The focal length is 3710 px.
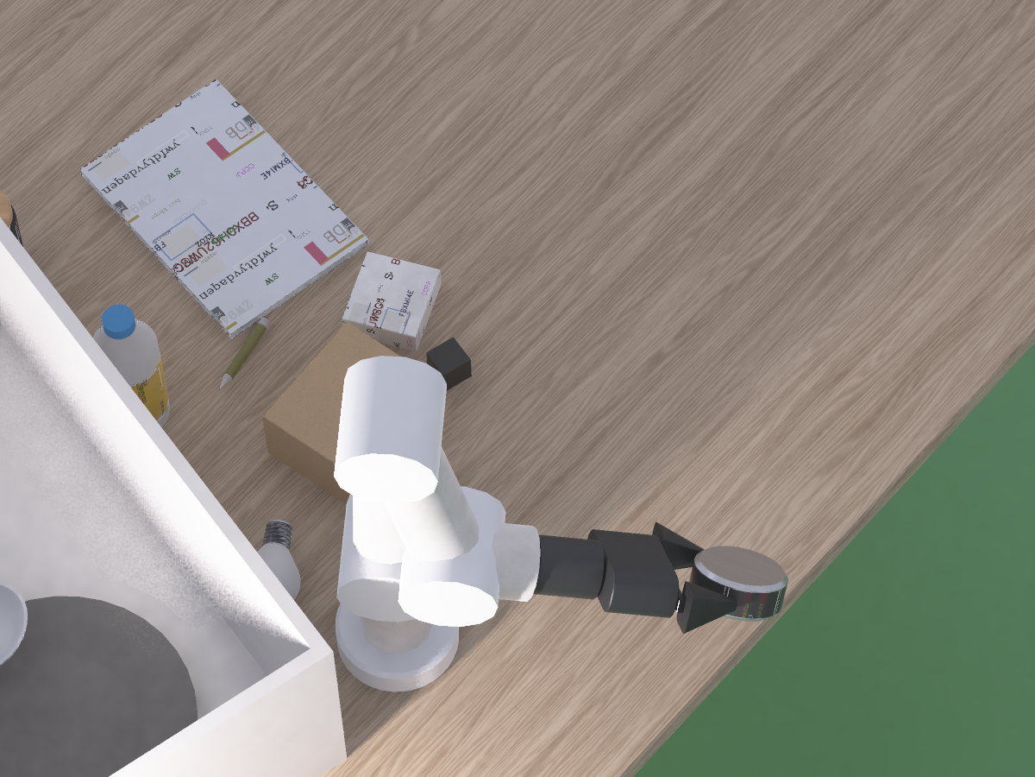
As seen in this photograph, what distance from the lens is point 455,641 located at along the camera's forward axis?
3.401m

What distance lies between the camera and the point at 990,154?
12.107 feet

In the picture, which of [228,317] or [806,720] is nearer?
[228,317]

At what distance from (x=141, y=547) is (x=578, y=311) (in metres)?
0.485

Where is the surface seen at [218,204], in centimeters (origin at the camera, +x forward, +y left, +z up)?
(366.2, 29.5, 18.2)

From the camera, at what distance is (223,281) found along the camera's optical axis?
3.616 m

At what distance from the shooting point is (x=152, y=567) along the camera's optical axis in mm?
3468

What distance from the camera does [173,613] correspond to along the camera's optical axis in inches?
135.56

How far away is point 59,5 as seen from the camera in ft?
12.461

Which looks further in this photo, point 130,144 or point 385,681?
point 130,144

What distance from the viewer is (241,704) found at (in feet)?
10.355

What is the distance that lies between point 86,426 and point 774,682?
1181 millimetres

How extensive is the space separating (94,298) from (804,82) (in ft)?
2.440

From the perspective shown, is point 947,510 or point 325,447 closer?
point 325,447

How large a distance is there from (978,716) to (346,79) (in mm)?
1181

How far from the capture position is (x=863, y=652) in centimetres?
442.1

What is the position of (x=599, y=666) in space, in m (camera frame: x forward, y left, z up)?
(3.413, -0.076, -0.256)
